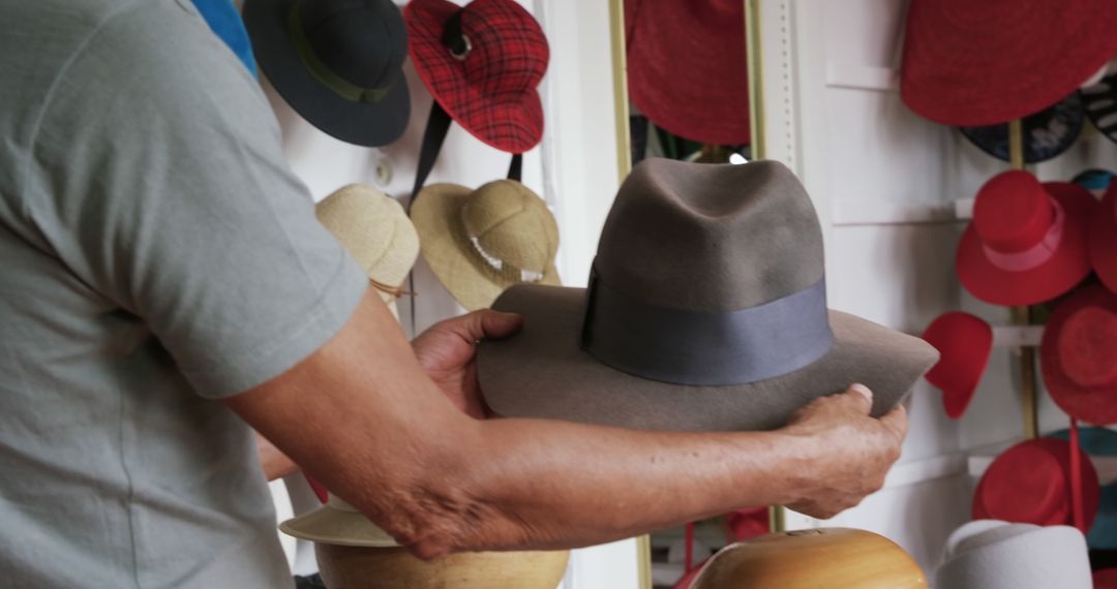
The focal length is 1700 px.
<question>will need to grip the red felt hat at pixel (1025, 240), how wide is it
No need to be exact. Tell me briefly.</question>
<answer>Around 0.3 meters, I'd say.</answer>
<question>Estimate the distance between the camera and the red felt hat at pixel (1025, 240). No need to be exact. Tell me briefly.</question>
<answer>About 3.2 meters from the camera.</answer>
